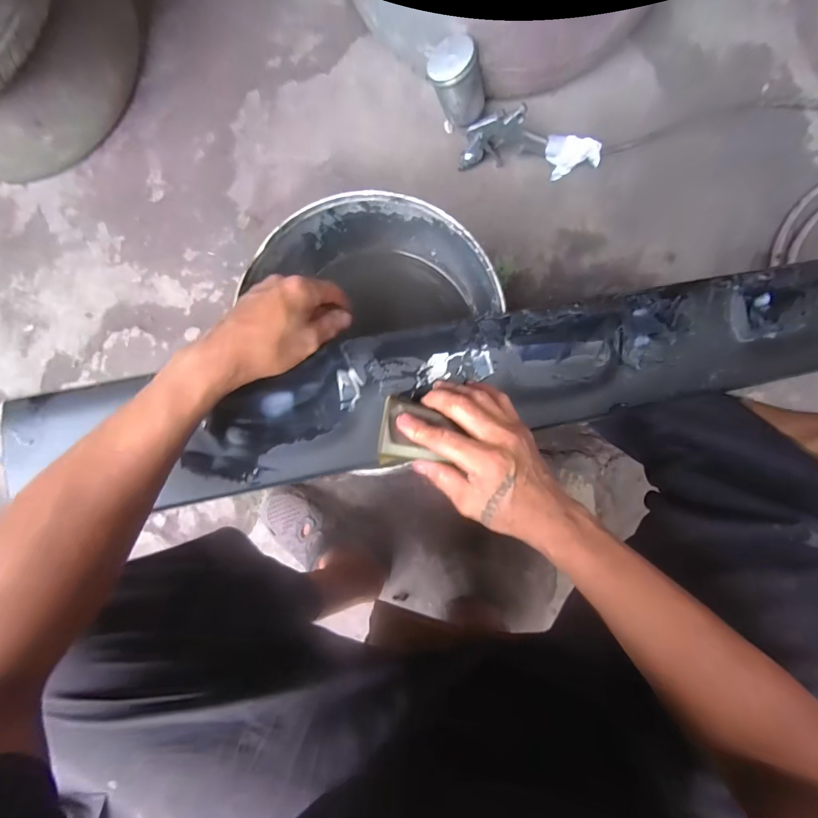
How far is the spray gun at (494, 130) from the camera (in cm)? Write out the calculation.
Edge pixels: (454, 35), (499, 161)
Physical size ≈ 24.0 cm
Size in the image = √((499 - 454)² + (161 - 35)²) = 134 px
Focal length ≈ 380 px
Distance = focal length · physical size / size in the image = 380 · 24.0 / 134 = 68.1 cm
